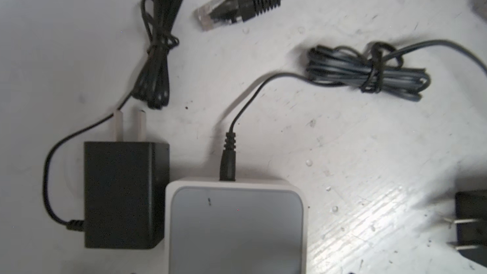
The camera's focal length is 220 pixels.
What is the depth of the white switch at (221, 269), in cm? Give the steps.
True size ≈ 6.9 cm
Opposite edges: (164, 268), (305, 272)
Size in pixels = √((305 - 164)² + (272 - 268)²) = 141 px
Distance from the camera = focal length × true size / size in pixels = 220 × 6.9 / 141 = 10.8 cm
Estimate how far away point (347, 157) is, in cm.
12.8
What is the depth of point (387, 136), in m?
0.127
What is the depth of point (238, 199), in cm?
10.7
